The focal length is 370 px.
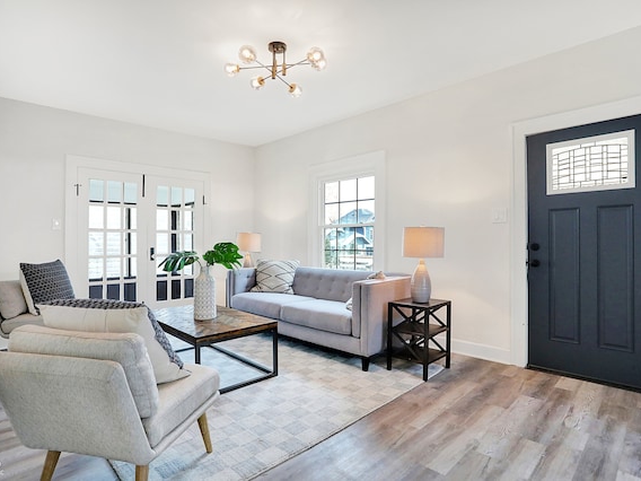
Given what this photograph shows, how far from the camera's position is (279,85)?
3.65m

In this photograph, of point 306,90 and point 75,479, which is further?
point 306,90

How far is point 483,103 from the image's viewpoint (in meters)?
3.36

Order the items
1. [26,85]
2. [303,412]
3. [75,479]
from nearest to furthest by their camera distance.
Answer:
[75,479]
[303,412]
[26,85]

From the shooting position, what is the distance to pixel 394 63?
10.3 feet

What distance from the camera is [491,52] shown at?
292 centimetres

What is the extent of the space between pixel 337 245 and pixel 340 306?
1.36 meters

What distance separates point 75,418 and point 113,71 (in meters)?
3.05

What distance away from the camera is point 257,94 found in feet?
12.7

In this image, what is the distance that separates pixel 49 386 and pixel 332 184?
398cm

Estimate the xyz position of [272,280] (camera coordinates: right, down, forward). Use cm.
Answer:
(-57, 48, 445)

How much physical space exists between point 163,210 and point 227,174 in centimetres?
113

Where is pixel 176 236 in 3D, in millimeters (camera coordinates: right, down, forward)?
(-1979, -55, 5172)

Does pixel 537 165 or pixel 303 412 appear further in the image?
pixel 537 165

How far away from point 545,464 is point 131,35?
3.69m

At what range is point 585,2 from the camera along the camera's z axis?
230 centimetres

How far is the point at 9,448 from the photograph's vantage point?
1954 mm

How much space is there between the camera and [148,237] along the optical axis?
4.90 m

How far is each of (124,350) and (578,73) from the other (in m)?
3.51

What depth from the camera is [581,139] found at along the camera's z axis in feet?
9.31

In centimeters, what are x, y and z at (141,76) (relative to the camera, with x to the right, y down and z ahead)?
(-162, -149, 342)

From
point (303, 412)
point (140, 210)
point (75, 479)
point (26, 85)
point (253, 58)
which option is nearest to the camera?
point (75, 479)

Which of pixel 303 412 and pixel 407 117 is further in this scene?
pixel 407 117
